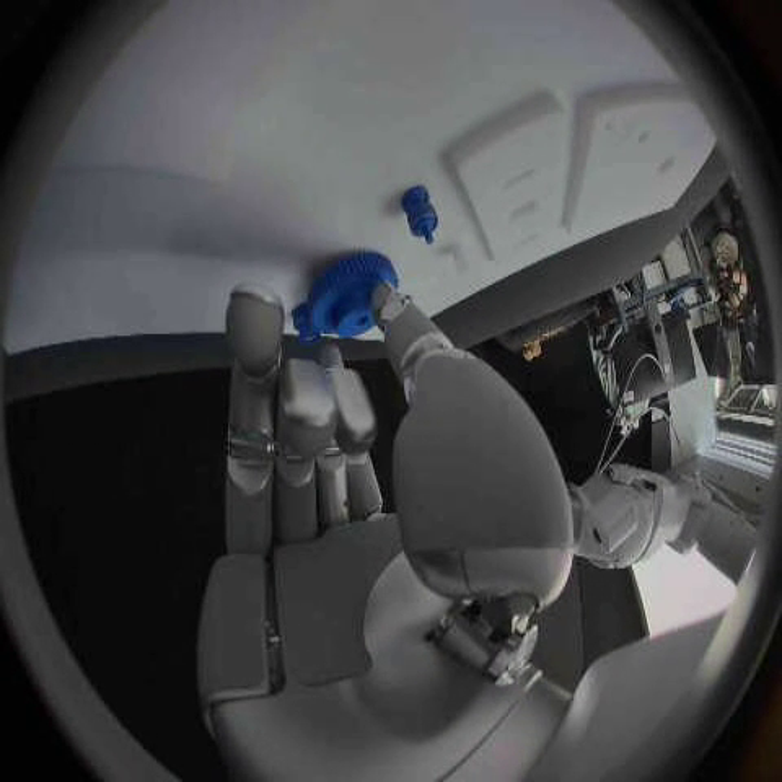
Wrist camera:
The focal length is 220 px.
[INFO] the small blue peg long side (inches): 0.9
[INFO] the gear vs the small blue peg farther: gear
